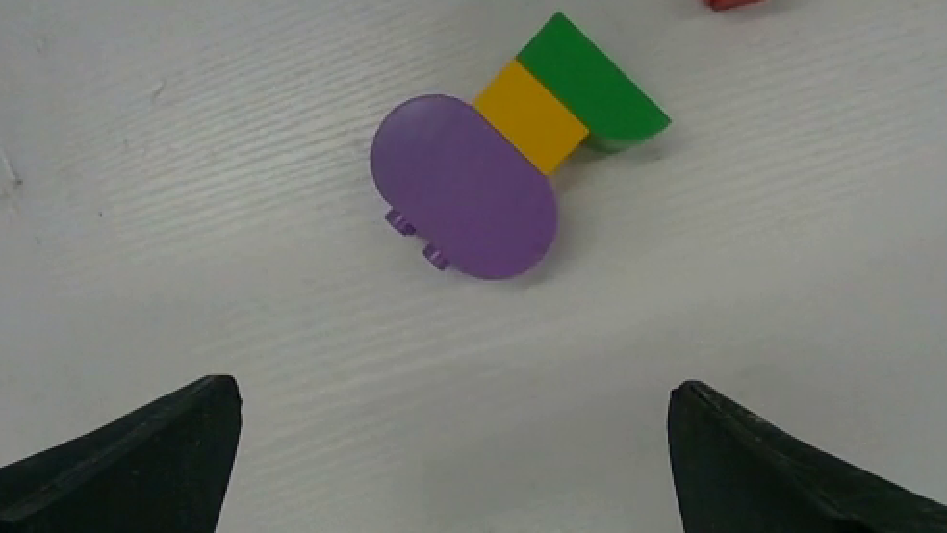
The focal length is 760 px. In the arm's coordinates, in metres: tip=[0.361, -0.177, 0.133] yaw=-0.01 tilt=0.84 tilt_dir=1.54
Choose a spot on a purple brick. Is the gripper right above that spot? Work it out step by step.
Purple brick: pixel (466, 187)
Where the gripper would land: (452, 346)
Error right in the picture: about 0.003 m
Error up in the picture: about 0.050 m
Picture right, in the arm's axes = (cos(yaw), sin(yaw)) = (cos(-0.01), sin(-0.01)) = (1.000, -0.010)
Picture up, in the arm's axes = (-sin(yaw), cos(yaw)) = (0.010, 1.000)
Move = error right * picture right + error up * picture up = 0.003 * (1.000, -0.010) + 0.050 * (0.010, 1.000) = (0.004, 0.050) m
New position = tip + move = (0.361, -0.177) + (0.004, 0.050) = (0.365, -0.127) m
Distance to move = sqrt(0.004^2 + 0.050^2) = 0.050 m
Lined up (within 0.02 m)? 0.050 >= 0.02, so no
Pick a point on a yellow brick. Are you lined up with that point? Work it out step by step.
Yellow brick: pixel (536, 120)
Where the gripper would land: (452, 346)
Error right in the picture: about 0.024 m
Error up in the picture: about 0.070 m
Picture right, in the arm's axes = (cos(yaw), sin(yaw)) = (cos(-0.01), sin(-0.01)) = (1.000, -0.010)
Picture up, in the arm's axes = (-sin(yaw), cos(yaw)) = (0.010, 1.000)
Move = error right * picture right + error up * picture up = 0.024 * (1.000, -0.010) + 0.070 * (0.010, 1.000) = (0.025, 0.070) m
New position = tip + move = (0.361, -0.177) + (0.025, 0.070) = (0.386, -0.107) m
Distance to move = sqrt(0.025^2 + 0.070^2) = 0.074 m
Lined up (within 0.02 m)? 0.074 >= 0.02, so no
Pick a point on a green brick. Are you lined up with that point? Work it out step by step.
Green brick: pixel (597, 85)
Where the gripper would land: (452, 346)
Error right in the picture: about 0.042 m
Error up in the picture: about 0.080 m
Picture right, in the arm's axes = (cos(yaw), sin(yaw)) = (cos(-0.01), sin(-0.01)) = (1.000, -0.010)
Picture up, in the arm's axes = (-sin(yaw), cos(yaw)) = (0.010, 1.000)
Move = error right * picture right + error up * picture up = 0.042 * (1.000, -0.010) + 0.080 * (0.010, 1.000) = (0.043, 0.080) m
New position = tip + move = (0.361, -0.177) + (0.043, 0.080) = (0.404, -0.097) m
Distance to move = sqrt(0.043^2 + 0.080^2) = 0.091 m
Lined up (within 0.02 m)? 0.091 >= 0.02, so no
